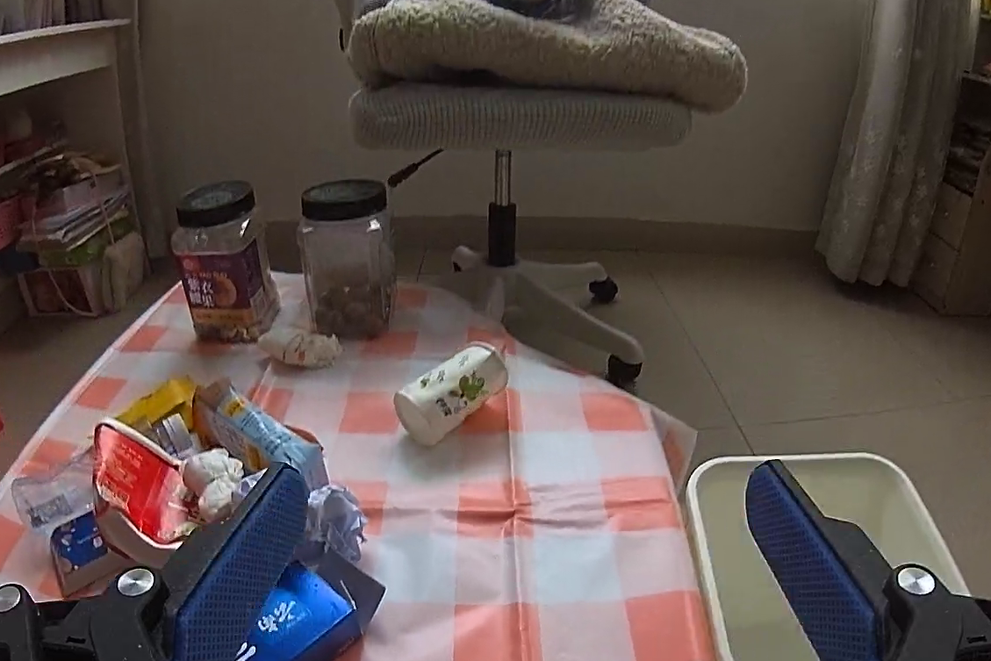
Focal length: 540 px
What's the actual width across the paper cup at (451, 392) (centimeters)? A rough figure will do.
It's about 5 centimeters across.
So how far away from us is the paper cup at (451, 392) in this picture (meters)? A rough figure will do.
Close to 0.42 meters.
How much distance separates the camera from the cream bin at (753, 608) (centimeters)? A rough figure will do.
That's 48 centimeters.
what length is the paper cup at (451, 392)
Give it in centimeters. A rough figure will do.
Roughly 10 centimeters at its longest.
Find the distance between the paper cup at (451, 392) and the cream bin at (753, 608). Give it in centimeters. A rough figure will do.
Straight line: 40 centimeters.
